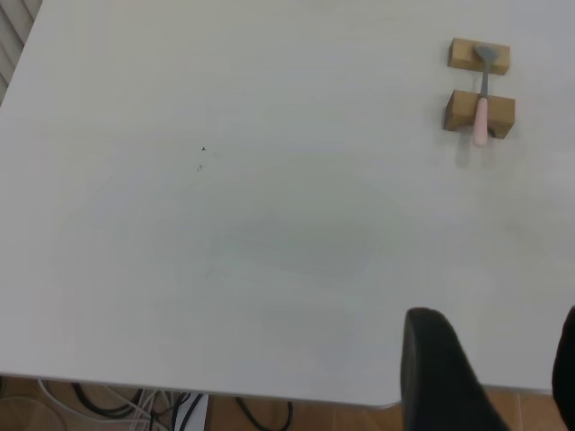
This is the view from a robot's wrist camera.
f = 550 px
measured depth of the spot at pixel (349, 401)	0.442 metres
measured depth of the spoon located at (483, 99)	0.528 metres
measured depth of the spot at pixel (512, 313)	0.473 metres
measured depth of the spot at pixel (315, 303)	0.473 metres
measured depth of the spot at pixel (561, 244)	0.502 metres
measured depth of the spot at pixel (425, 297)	0.478 metres
